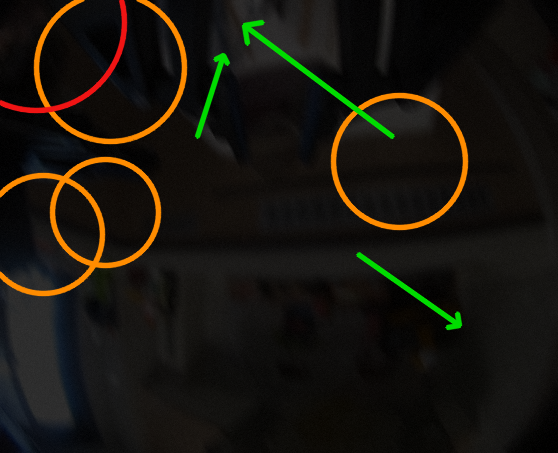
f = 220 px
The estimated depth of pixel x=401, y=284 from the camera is 0.59 m.
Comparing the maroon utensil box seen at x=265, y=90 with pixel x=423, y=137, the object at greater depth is pixel x=423, y=137.
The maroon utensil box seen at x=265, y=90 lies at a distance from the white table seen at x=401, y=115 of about 0.31 m.
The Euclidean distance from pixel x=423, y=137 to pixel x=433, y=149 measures 0.04 m.
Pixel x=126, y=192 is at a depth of 0.71 m.
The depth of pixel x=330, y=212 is 0.47 m.
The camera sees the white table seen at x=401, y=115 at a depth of 0.39 m.
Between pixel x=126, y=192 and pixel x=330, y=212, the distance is 0.76 m.
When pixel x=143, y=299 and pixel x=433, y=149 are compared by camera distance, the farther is pixel x=143, y=299.
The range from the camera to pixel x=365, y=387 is 0.76 m.
